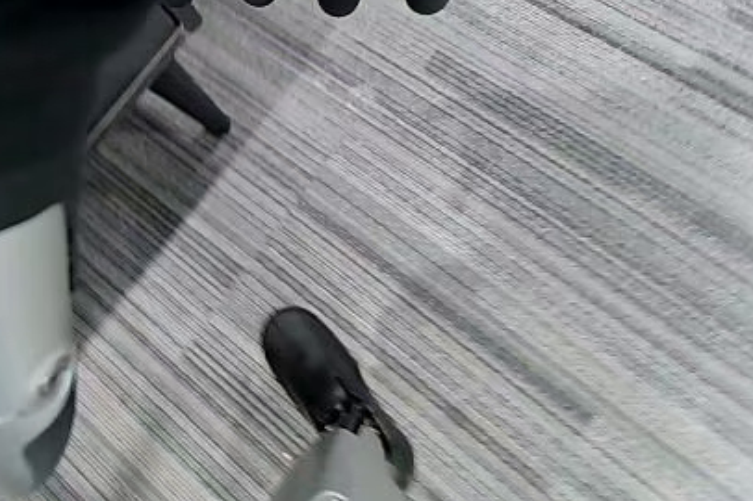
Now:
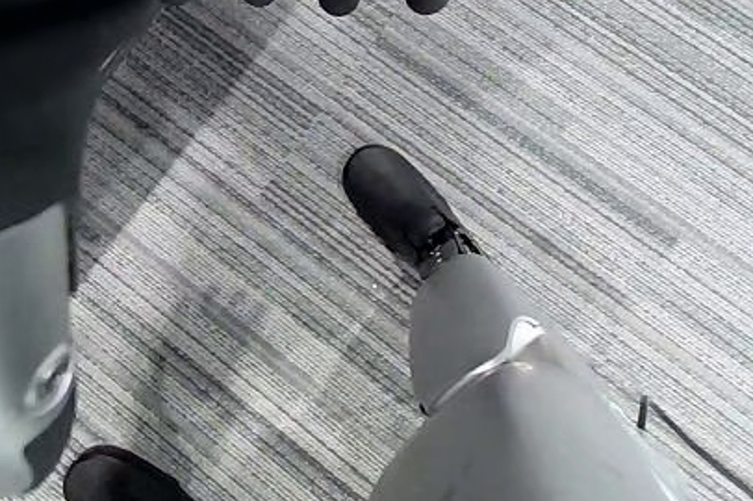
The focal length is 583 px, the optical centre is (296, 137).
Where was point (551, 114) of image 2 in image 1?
[463, 277]
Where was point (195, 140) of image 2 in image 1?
[125, 298]
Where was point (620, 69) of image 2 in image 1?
[530, 233]
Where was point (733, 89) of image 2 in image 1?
[647, 256]
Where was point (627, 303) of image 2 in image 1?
[541, 484]
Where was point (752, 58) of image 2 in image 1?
[665, 223]
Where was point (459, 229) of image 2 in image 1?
[361, 402]
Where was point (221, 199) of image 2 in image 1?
[145, 358]
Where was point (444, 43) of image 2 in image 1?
[360, 205]
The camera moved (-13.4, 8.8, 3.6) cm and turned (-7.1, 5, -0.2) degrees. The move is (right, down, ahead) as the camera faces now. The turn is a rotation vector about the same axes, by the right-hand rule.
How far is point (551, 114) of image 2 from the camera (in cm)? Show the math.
In image 1: (463, 277)
Lens distortion: small
Corrected for the turn = (463, 277) rotated by (7.1, -5, 0.2) degrees = (406, 201)
Disparity in x = 406 - 551 = -145 px
Pixels from centre = 406 - 296 = 110 px
Depth = (focal length * move right - pixels from centre * move ahead) / disparity = (583 * (-13.4) - 110 * 3.6) / (-145) = (-7812.2 - 396) / (-145) = -8208.2 / (-145) = 56.6 cm
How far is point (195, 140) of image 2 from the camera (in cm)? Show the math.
In image 1: (125, 298)
Lens distortion: small
Corrected for the turn = (125, 298) rotated by (7.1, -5, 0.2) degrees = (73, 225)
Disparity in x = 73 - 195 = -122 px
Pixels from centre = 73 - 296 = -223 px
Depth = (focal length * move right - pixels from centre * move ahead) / disparity = (583 * (-13.4) - (-223) * 3.6) / (-122) = (-7812.2 - (-802.8)) / (-122) = -7009.4 / (-122) = 57.5 cm
